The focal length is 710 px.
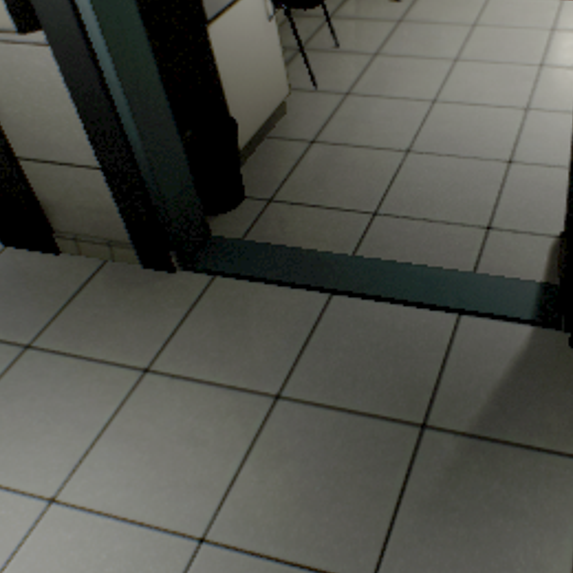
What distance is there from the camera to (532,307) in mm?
2419

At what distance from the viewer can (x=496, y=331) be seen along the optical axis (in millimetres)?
2411

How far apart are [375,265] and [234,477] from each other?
3.16 ft

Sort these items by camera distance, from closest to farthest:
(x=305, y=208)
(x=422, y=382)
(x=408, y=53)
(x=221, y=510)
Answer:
(x=221, y=510)
(x=422, y=382)
(x=305, y=208)
(x=408, y=53)

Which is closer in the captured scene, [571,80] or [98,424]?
[98,424]

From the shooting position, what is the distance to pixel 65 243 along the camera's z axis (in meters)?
3.17

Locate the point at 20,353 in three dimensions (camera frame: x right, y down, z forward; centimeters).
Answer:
(-92, 23, 282)

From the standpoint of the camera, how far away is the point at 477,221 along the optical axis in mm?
2861

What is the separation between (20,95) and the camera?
2.68m

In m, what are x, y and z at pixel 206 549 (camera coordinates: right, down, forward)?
(-0.19, 0.71, 2.08)

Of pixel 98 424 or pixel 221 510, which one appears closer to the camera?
pixel 221 510

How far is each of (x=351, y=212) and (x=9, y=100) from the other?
1.35 metres

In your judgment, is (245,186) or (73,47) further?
(245,186)

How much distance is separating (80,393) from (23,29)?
47.4 inches

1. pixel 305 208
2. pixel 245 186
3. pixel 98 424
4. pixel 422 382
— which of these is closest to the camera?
pixel 422 382

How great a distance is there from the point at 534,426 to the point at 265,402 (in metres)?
0.87

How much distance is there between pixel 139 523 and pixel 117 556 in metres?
0.10

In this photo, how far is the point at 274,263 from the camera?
2.87 m

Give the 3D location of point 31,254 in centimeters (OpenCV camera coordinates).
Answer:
(-103, -15, 326)

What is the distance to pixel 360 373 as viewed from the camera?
7.91ft

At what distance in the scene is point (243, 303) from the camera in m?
2.78

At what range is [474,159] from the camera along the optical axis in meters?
3.19

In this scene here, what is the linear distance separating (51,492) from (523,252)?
180 centimetres
